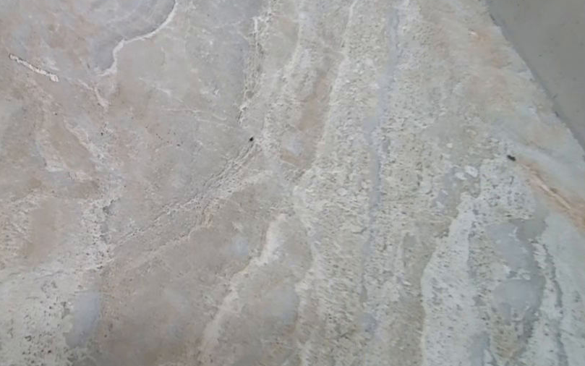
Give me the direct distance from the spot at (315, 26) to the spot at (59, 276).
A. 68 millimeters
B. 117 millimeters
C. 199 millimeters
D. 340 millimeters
C. 199 millimeters

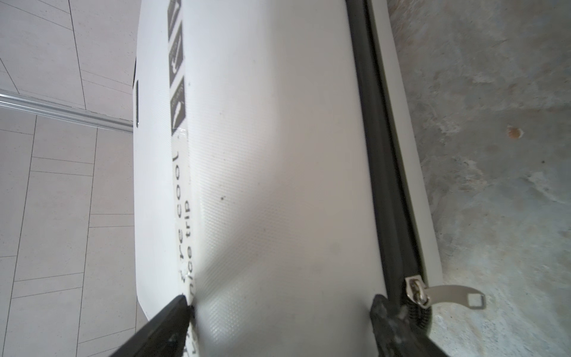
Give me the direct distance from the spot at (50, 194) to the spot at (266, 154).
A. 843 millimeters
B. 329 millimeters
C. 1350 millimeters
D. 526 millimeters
A. 843 millimeters

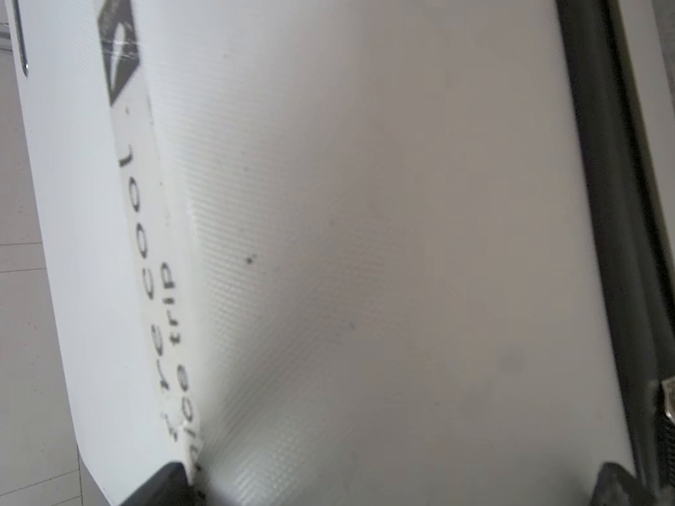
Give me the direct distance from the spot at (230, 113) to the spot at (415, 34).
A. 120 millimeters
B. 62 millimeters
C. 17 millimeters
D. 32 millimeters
D. 32 millimeters

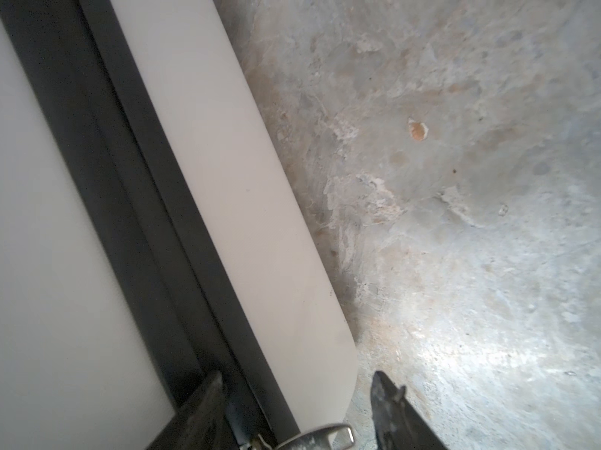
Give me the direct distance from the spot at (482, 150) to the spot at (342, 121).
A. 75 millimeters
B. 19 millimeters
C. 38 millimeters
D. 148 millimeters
A. 75 millimeters

